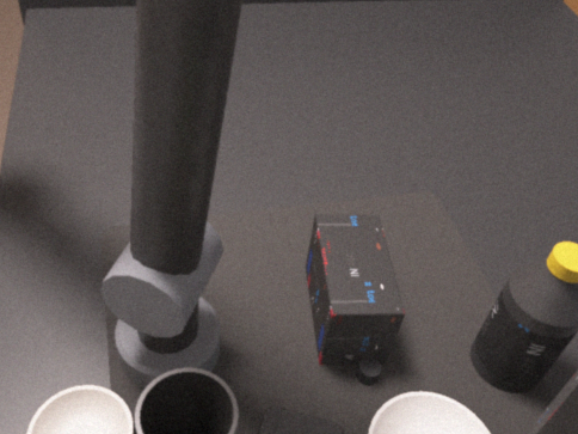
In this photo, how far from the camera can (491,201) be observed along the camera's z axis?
2.503 feet

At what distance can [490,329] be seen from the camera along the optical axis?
0.56m

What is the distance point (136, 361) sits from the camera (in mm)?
526

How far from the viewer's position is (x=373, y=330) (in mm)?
547

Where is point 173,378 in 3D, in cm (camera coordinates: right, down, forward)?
(-8.2, 11.4, 44.8)

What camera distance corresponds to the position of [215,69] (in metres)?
0.33

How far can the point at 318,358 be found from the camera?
0.59m

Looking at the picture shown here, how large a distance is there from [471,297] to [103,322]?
0.36m

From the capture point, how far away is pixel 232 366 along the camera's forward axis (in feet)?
1.88

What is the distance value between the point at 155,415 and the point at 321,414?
6.18 inches

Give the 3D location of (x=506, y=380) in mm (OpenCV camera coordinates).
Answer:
(191, 144, 573)

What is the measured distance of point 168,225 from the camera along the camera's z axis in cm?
41.6

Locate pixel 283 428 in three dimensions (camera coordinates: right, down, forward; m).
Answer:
(-0.005, 0.175, 0.528)

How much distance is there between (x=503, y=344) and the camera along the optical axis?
0.55m
